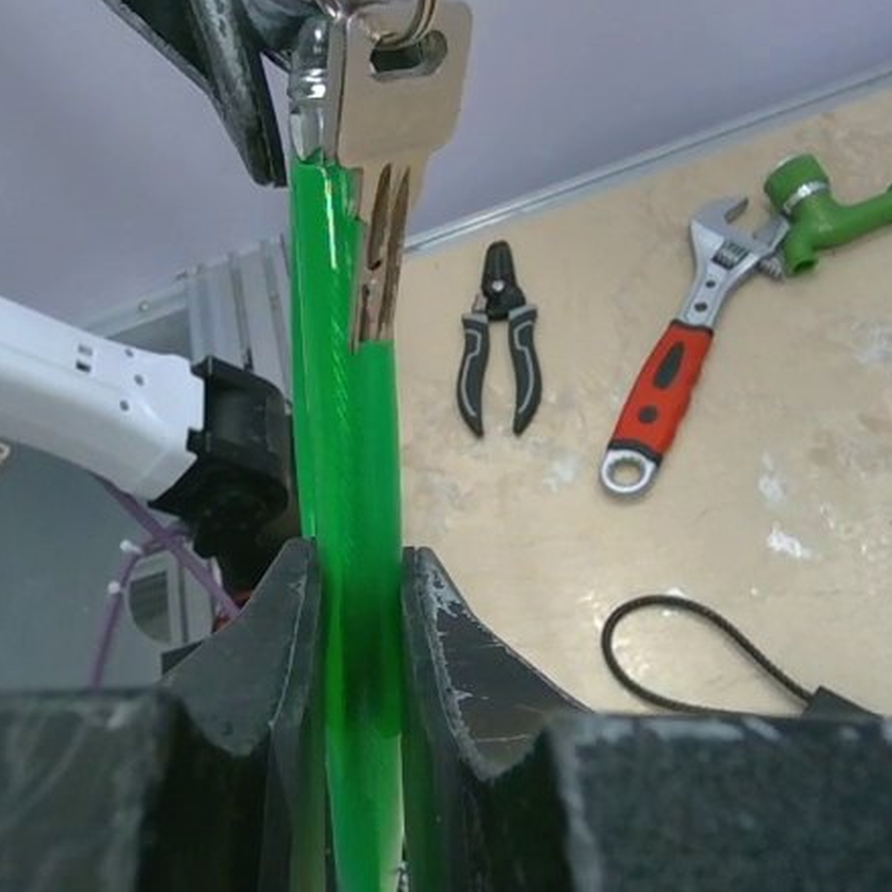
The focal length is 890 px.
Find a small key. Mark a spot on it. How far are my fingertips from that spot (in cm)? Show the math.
Where the fingertips would meet: pixel (368, 573), depth ≈ 14.8 cm
Small key: pixel (397, 90), depth ≈ 12.5 cm
Ahead = object depth - fingertip depth = 12.5 - 14.8 = -2.3 cm
Right of the fingertips ≈ 0.4 cm
Down from the fingertips ≈ -7.3 cm
Straight-line distance = sqrt(ahead^2 + right^2 + down^2) = sqrt((-2.3)^2 + 0.4^2 + (-7.3)^2) = 7.7 cm
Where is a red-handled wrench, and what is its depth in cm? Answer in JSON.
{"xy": [732, 252], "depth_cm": 60.4}
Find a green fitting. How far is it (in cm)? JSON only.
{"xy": [827, 222], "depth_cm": 58.3}
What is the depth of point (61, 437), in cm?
42.4
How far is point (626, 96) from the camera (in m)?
0.712
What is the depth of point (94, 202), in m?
0.695
